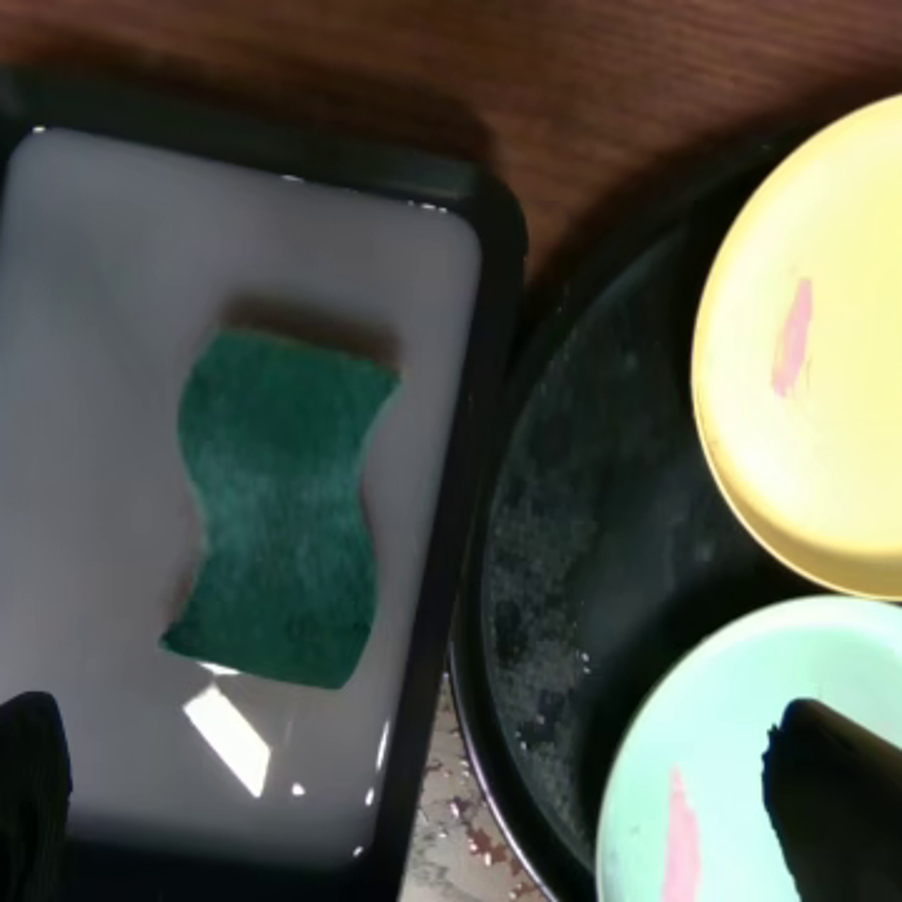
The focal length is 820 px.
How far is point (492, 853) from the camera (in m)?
0.322
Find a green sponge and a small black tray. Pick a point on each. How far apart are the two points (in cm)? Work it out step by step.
Green sponge: at (281, 399), depth ~ 26.7 cm
Small black tray: at (617, 559), depth ~ 31.5 cm
Offset across the image ~ 13.5 cm
Depth offset = 31.5 - 26.7 = 4.8 cm
Straight-line distance = sqrt(offset across the image**2 + depth offset**2) = sqrt(13.5**2 + 4.8**2) = 14.3 cm
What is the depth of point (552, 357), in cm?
30.5
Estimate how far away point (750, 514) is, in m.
0.308
